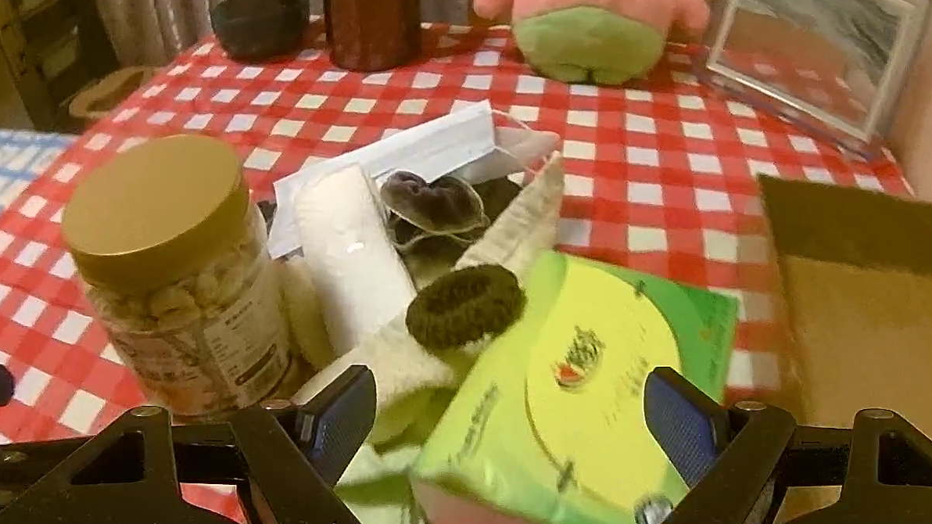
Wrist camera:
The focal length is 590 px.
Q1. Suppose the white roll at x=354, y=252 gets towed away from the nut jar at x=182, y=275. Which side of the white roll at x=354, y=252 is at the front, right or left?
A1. Right

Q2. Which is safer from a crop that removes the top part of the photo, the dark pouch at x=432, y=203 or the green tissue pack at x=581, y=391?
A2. The green tissue pack

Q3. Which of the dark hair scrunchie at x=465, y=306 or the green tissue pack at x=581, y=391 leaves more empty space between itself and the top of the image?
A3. The green tissue pack

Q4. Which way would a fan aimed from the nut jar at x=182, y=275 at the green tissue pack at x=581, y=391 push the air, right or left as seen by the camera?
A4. Right

